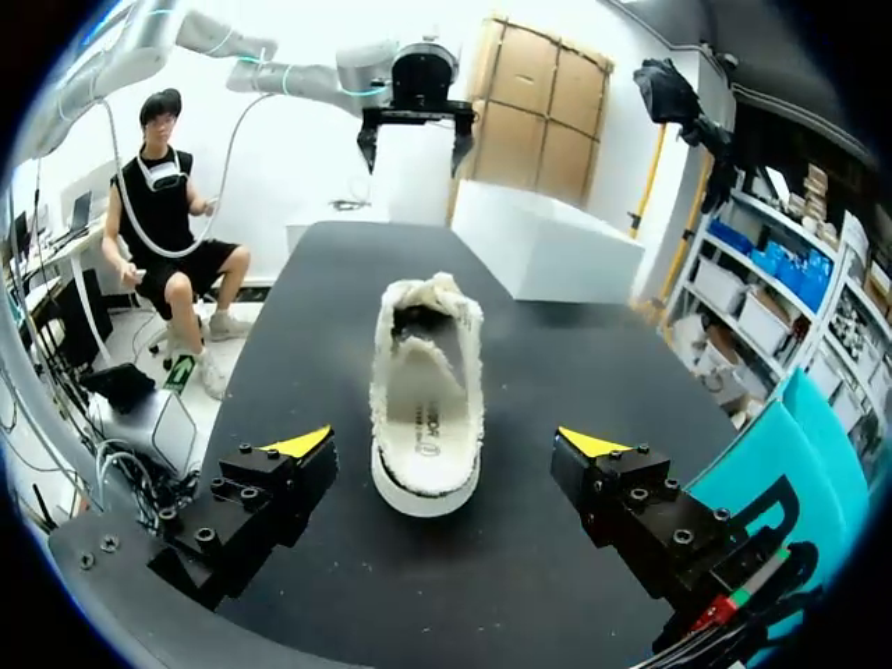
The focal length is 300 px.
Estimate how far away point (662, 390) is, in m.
0.338
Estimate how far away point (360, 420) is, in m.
0.234
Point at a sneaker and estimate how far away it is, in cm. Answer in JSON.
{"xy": [425, 396], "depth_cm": 22.2}
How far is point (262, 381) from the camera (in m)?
0.241
